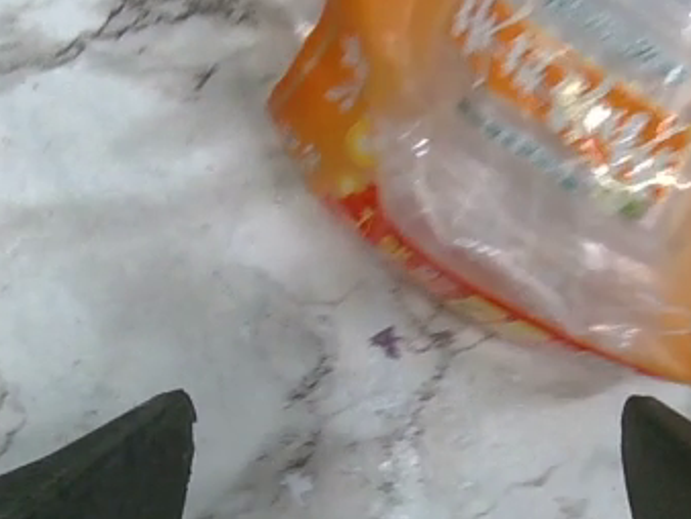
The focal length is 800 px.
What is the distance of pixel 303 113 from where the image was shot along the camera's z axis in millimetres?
191

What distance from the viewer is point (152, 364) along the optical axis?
21.0 cm

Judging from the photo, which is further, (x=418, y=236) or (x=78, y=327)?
(x=78, y=327)

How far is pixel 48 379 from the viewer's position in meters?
0.204

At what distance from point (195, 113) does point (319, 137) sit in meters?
0.044

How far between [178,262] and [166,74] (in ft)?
0.158

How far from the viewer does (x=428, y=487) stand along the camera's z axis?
22.8cm

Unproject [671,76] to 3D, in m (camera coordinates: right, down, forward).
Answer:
(0.083, -0.047, 0.200)

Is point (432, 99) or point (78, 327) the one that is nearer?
point (432, 99)

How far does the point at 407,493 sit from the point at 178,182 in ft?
0.348

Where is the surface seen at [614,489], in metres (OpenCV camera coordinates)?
(0.086, 0.073, 0.244)

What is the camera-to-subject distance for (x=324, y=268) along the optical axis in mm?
223

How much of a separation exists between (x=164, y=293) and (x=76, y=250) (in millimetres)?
23

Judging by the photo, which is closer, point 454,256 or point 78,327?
point 454,256

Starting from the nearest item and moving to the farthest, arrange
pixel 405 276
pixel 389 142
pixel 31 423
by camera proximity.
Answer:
pixel 389 142 → pixel 31 423 → pixel 405 276

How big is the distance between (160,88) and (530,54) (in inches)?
3.70

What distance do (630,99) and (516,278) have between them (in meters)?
0.056

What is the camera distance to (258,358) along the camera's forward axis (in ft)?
0.713

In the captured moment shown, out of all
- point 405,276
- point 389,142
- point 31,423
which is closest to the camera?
point 389,142

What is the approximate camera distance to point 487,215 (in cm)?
18.7

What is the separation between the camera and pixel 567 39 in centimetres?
19.7

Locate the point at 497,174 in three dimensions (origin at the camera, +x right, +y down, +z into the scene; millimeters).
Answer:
(36, -20, 189)

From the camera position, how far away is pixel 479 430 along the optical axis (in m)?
0.233
